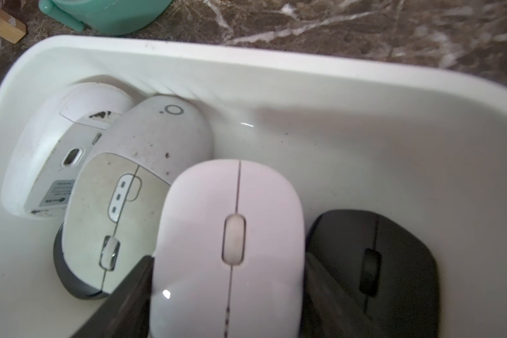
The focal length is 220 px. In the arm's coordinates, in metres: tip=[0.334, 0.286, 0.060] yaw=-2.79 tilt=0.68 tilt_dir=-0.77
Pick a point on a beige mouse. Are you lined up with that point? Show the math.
Beige mouse: at (131, 191)
Where the gripper would land if it went straight down: (224, 268)
Offset right in the picture ~ -0.046 m
Offset up in the picture ~ 0.030 m
Picture right, in the arm's axes = (cos(yaw), sin(yaw)) = (cos(-2.79), sin(-2.79)) = (-0.939, -0.344)
Picture up, in the arm's axes = (-sin(yaw), cos(yaw)) = (0.344, -0.939)
Move = offset right * picture right + offset up * picture up = -0.046 * (-0.939, -0.344) + 0.030 * (0.344, -0.939) = (0.054, -0.012) m
Target = tip + move = (0.334, 0.286) + (0.054, -0.012) = (0.388, 0.274) m
Length of the move = sqrt(0.054**2 + (-0.012)**2) = 0.055 m
Lined up (within 0.02 m)? 0.055 >= 0.02, so no
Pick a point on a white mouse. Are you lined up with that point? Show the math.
White mouse: at (232, 218)
Where the gripper would land if it went straight down: (224, 268)
Offset right in the picture ~ 0.007 m
Offset up in the picture ~ 0.022 m
Picture right, in the arm's axes = (cos(yaw), sin(yaw)) = (cos(-2.79), sin(-2.79)) = (-0.939, -0.344)
Picture up, in the arm's axes = (-sin(yaw), cos(yaw)) = (0.344, -0.939)
Move = offset right * picture right + offset up * picture up = 0.007 * (-0.939, -0.344) + 0.022 * (0.344, -0.939) = (0.001, -0.023) m
Target = tip + move = (0.334, 0.286) + (0.001, -0.023) = (0.335, 0.263) m
Length of the move = sqrt(0.001**2 + (-0.023)**2) = 0.023 m
Lined up (within 0.02 m)? 0.023 >= 0.02, so no
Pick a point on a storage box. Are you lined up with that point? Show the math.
Storage box: at (252, 59)
Where the gripper would land if it went straight down: (224, 268)
Offset right in the picture ~ 0.017 m
Offset up in the picture ~ 0.076 m
Picture right, in the arm's axes = (cos(yaw), sin(yaw)) = (cos(-2.79), sin(-2.79)) = (-0.939, -0.344)
Picture up, in the arm's axes = (-sin(yaw), cos(yaw)) = (0.344, -0.939)
Move = offset right * picture right + offset up * picture up = 0.017 * (-0.939, -0.344) + 0.076 * (0.344, -0.939) = (0.010, -0.077) m
Target = tip + move = (0.334, 0.286) + (0.010, -0.077) = (0.344, 0.209) m
Length of the move = sqrt(0.010**2 + (-0.077)**2) = 0.078 m
Lined up (within 0.02 m)? 0.078 >= 0.02, so no
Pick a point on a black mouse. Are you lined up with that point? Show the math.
Black mouse: at (376, 259)
Where the gripper would land if it went straight down: (224, 268)
Offset right in the picture ~ 0.062 m
Offset up in the picture ~ 0.004 m
Picture right, in the arm's axes = (cos(yaw), sin(yaw)) = (cos(-2.79), sin(-2.79)) = (-0.939, -0.344)
Picture up, in the arm's axes = (-sin(yaw), cos(yaw)) = (0.344, -0.939)
Move = offset right * picture right + offset up * picture up = 0.062 * (-0.939, -0.344) + 0.004 * (0.344, -0.939) = (-0.057, -0.025) m
Target = tip + move = (0.334, 0.286) + (-0.057, -0.025) = (0.277, 0.261) m
Length of the move = sqrt((-0.057)**2 + (-0.025)**2) = 0.062 m
Lined up (within 0.02 m)? 0.062 >= 0.02, so no
